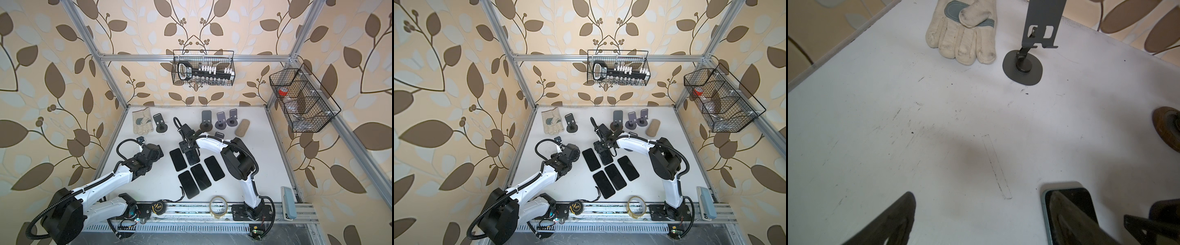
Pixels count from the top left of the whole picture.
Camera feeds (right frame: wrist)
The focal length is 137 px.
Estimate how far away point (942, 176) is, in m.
0.184
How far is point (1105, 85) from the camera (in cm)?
29.0
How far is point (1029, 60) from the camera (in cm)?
28.6
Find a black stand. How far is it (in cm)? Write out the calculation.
Position in the image: (1040, 25)
Edges: (1023, 33), (1056, 48)
Size in pixels = sqrt((1056 - 1023)^2 + (48 - 33)^2) = 36 px
Actual size ≈ 6.0 cm
Distance = focal length * actual size / size in pixels = 137 * 6.0 / 36 = 22.8 cm
